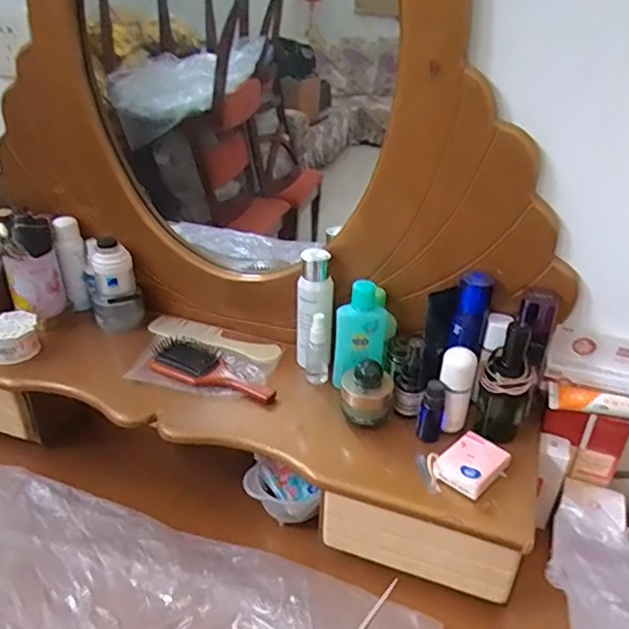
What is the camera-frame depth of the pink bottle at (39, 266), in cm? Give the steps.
Edge pixels: (19, 213), (44, 320)
True span parallel to the image plane ≈ 16.3 cm
Span in pixels = √((44 - 19)² + (320 - 213)²) = 110 px
Focal length ≈ 570 px
Distance = focal length × true span / span in pixels = 570 × 16.3 / 110 = 84.5 cm
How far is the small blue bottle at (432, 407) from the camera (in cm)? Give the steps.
Edge pixels: (435, 379), (426, 443)
True span parallel to the image plane ≈ 7.6 cm
Span in pixels = √((435 - 426)² + (443 - 379)²) = 65 px
Distance = focal length × true span / span in pixels = 570 × 7.6 / 65 = 66.6 cm
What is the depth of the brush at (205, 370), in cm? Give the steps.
Edge pixels: (150, 358), (276, 392)
True span parallel to the image plane ≈ 17.9 cm
Span in pixels = √((276 - 150)² + (392 - 358)²) = 131 px
Distance = focal length × true span / span in pixels = 570 × 17.9 / 131 = 77.9 cm
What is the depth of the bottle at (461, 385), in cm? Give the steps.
Edge pixels: (462, 346), (447, 433)
True span parallel to the image plane ≈ 10.5 cm
Span in pixels = √((462 - 447)² + (433 - 346)²) = 88 px
Distance = focal length × true span / span in pixels = 570 × 10.5 / 88 = 68.0 cm
